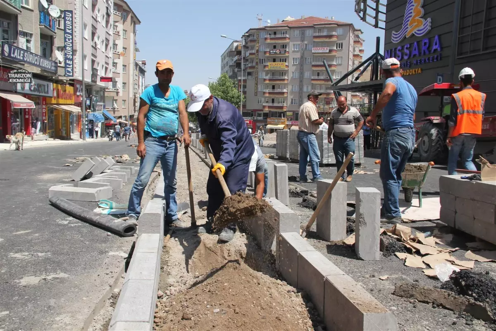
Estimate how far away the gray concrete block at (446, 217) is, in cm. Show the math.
Edge pixels: (440, 206), (454, 227)
Real size ≈ 28.5 cm
Size in pixels = √((454 − 440)² + (227 − 206)²) = 25 px
Focal length ≈ 430 px
Distance from the camera = focal length × real size ÷ size in pixels = 430 × 28.5 ÷ 25 = 490.2 cm
